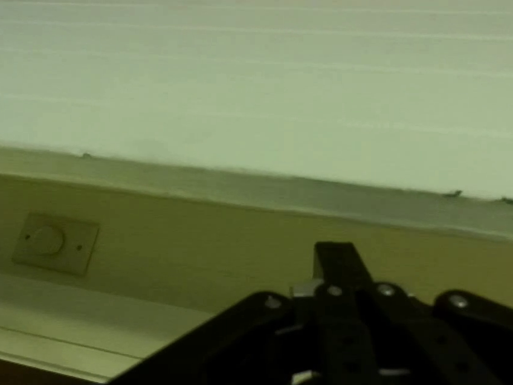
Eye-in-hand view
Not the length, the width: how wide is the switch plate? Tell me briefly.
Answer: About 7.0 cm across.
How much distance separates the camera from the switch plate? Tell me briefly.
Answer: The depth is 57.0 cm.
